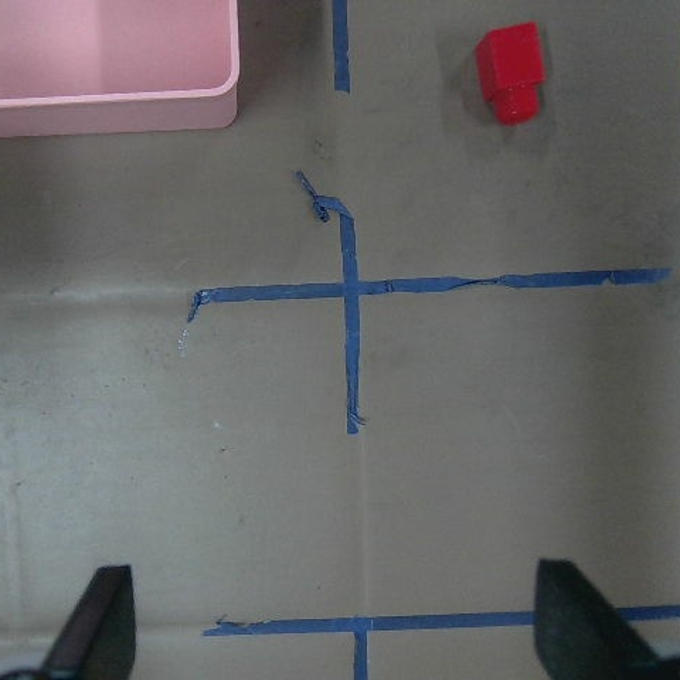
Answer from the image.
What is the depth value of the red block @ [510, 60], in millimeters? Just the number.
415
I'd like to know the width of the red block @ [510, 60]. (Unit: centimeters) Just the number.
3.9
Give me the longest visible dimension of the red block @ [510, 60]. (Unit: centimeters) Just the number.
5.8
